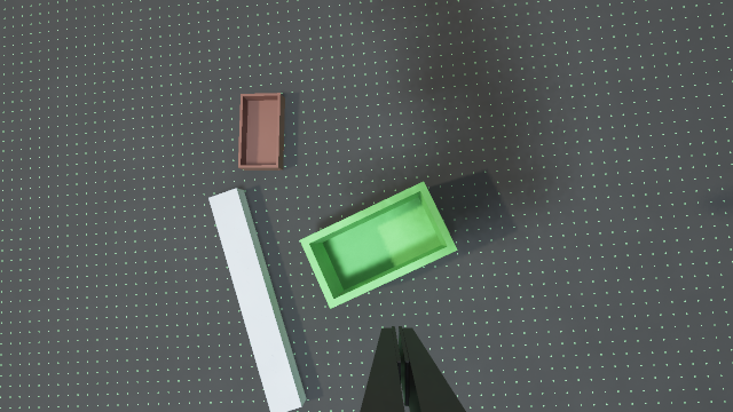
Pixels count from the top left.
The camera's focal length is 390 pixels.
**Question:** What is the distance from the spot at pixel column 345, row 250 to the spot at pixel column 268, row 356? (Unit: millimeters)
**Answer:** 109mm

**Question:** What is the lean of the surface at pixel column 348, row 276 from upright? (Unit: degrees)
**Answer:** 90°

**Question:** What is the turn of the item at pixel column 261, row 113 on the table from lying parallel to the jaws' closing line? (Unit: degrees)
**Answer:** 89°

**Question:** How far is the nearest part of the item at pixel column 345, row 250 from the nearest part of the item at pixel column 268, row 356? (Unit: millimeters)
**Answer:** 50mm

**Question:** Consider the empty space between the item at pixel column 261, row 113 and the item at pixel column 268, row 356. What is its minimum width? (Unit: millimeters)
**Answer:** 18mm

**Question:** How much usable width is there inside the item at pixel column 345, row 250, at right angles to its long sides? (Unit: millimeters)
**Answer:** 45mm

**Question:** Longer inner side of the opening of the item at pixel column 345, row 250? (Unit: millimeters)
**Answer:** 92mm

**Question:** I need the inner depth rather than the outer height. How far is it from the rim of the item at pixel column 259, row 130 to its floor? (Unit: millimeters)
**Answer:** 12mm

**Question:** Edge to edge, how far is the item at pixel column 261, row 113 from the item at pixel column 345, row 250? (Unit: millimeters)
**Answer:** 70mm

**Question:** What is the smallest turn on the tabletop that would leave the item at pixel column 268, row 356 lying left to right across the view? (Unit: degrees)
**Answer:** 72°

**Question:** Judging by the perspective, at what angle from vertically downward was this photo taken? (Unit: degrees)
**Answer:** 7°

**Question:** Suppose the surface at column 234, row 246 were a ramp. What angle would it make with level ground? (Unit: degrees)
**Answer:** 0°

